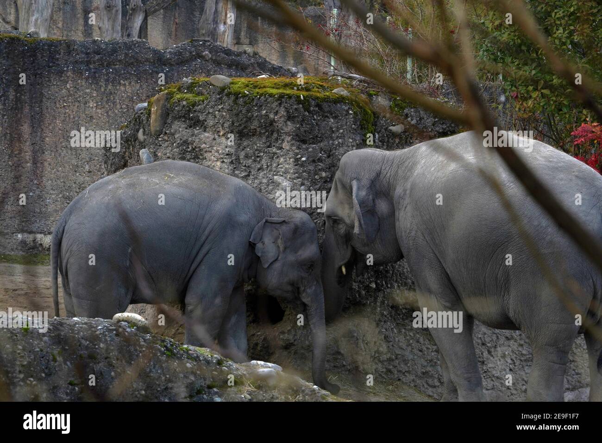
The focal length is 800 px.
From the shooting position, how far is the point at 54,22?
2441 cm

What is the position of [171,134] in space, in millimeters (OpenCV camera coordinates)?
(-1150, -772, 7078)

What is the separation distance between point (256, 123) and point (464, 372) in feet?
9.20

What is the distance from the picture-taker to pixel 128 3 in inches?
930

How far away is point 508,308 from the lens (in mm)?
4680

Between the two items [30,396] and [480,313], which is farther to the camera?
[480,313]

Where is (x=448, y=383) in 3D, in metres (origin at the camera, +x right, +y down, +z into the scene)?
(1.06, 1.17, 5.74)

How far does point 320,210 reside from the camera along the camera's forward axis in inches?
264

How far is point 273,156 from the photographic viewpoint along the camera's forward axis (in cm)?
672

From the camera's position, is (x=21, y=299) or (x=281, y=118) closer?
(x=281, y=118)

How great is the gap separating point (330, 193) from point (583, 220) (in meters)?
2.46

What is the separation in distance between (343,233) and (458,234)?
1.56m

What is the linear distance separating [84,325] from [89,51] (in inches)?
478

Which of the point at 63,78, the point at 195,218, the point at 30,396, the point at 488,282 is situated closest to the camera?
the point at 30,396

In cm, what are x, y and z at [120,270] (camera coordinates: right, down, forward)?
(-127, 35, 559)

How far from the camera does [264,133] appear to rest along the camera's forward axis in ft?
22.1

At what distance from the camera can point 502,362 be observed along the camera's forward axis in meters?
6.91

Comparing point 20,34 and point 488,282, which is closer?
point 488,282

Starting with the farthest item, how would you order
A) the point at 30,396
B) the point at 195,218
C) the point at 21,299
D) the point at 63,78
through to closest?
the point at 63,78, the point at 21,299, the point at 195,218, the point at 30,396

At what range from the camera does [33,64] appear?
14172 millimetres

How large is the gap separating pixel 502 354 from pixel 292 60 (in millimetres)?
19045

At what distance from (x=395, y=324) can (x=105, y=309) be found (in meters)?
2.53

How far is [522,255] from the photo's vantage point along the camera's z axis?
4.52 m
